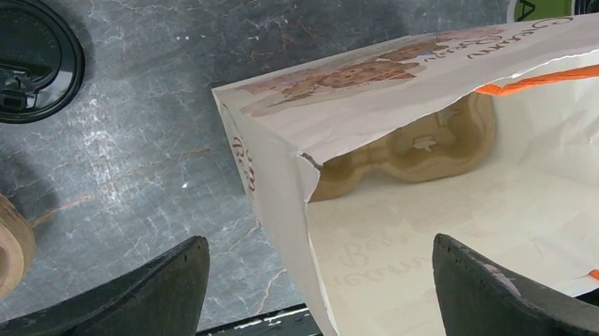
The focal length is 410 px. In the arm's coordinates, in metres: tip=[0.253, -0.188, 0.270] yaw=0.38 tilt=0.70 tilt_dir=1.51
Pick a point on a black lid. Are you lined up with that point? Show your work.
Black lid: at (3, 49)
Where the gripper would land if it went straight down: (306, 228)
Gap right in the image ≈ -0.161 m
Gap up in the image ≈ 0.084 m
Image right, in the arm's axes = (cos(yaw), sin(yaw)) = (cos(0.38), sin(0.38)) = (0.929, 0.371)
Image up, in the arm's axes = (-sin(yaw), cos(yaw)) = (-0.371, 0.929)
Move = gap right × image right + gap up × image up = -0.161 × (0.929, 0.371) + 0.084 × (-0.371, 0.929) = (-0.181, 0.018) m
New position = tip + move = (0.253, -0.188) + (-0.181, 0.018) = (0.072, -0.170) m
Distance to move = √((-0.181)² + 0.018²) = 0.182 m
Lined up (within 0.02 m)? 0.182 ≥ 0.02, so no
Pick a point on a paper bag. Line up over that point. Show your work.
Paper bag: at (592, 176)
Where the gripper would land if it went straight down: (306, 228)
Gap right in the image ≈ 0.207 m
Gap up in the image ≈ -0.003 m
Image right, in the arm's axes = (cos(yaw), sin(yaw)) = (cos(0.38), sin(0.38)) = (0.929, 0.371)
Image up, in the arm's axes = (-sin(yaw), cos(yaw)) = (-0.371, 0.929)
Move = gap right × image right + gap up × image up = 0.207 × (0.929, 0.371) + (-0.003) × (-0.371, 0.929) = (0.193, 0.074) m
New position = tip + move = (0.253, -0.188) + (0.193, 0.074) = (0.446, -0.114) m
Distance to move = √(0.193² + 0.074²) = 0.207 m
Lined up already (within 0.02 m)? 0.207 ≥ 0.02, so no
